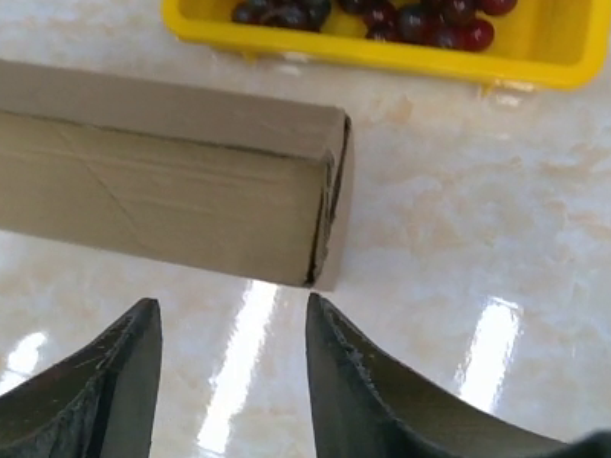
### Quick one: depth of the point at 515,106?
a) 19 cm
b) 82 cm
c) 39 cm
c

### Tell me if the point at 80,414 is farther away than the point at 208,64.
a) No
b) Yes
a

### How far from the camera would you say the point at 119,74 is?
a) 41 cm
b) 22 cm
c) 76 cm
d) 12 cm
a

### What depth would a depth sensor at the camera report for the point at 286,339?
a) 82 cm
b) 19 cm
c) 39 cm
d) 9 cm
c

